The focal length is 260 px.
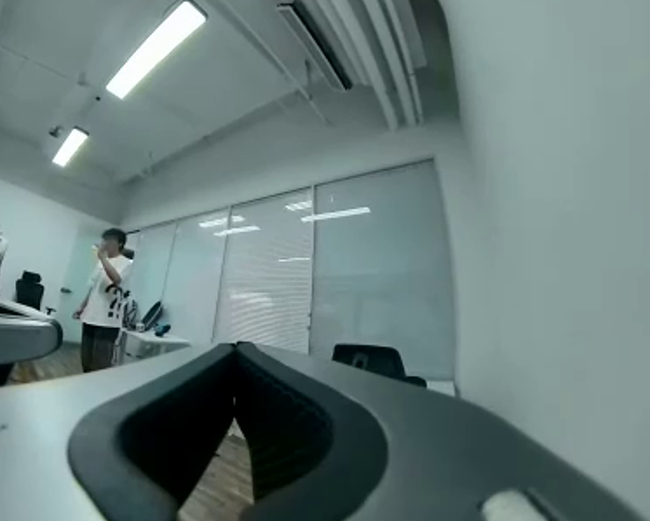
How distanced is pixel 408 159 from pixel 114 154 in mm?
4554

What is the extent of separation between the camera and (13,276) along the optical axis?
2.43 meters

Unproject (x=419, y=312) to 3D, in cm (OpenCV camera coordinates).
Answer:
(75.1, 41.7, 217.1)

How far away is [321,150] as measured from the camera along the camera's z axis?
282.2cm

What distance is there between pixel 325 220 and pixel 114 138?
3.58m

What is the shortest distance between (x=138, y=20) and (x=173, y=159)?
277.1 centimetres

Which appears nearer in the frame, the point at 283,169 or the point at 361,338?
the point at 361,338

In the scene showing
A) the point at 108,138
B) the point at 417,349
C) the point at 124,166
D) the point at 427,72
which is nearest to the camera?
the point at 417,349

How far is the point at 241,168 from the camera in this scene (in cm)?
326.0

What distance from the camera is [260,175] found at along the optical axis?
309.5 cm

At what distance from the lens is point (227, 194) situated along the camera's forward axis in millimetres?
3244

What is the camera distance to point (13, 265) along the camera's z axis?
2.42 m

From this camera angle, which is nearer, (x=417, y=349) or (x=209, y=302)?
(x=417, y=349)

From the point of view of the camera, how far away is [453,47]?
4.987 feet

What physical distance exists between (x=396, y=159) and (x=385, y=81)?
0.73m

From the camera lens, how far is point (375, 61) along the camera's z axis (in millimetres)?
1792

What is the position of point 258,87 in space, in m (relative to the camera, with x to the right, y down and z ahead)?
(-0.695, -2.063, 2.675)

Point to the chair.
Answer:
[379,361]
